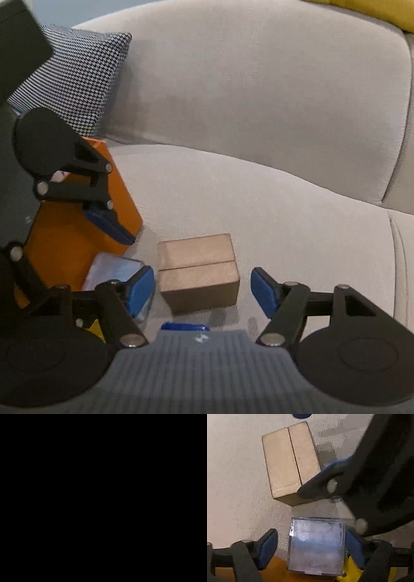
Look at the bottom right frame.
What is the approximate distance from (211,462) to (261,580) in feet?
0.712

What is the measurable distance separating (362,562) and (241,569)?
5.9 centimetres

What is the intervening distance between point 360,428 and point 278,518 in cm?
12.6

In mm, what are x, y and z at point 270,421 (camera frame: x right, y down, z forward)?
(-50, -93, 217)

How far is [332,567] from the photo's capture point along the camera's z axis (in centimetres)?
12.6

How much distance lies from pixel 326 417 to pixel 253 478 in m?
0.107

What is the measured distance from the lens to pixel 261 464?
0.209 metres

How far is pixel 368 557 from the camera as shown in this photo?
0.089 metres

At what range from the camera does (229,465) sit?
0.223 meters

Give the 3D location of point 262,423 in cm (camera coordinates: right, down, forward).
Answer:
(-5.9, -9.1, 21.9)

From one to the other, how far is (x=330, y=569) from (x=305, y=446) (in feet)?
0.286

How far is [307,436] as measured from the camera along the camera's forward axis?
0.130 metres

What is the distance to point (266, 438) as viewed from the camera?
137mm

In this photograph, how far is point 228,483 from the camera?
0.218 meters

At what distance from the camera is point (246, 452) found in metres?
0.218

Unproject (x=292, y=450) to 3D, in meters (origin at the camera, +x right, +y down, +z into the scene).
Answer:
(-0.013, -0.033, 0.131)

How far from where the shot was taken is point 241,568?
7.4 cm
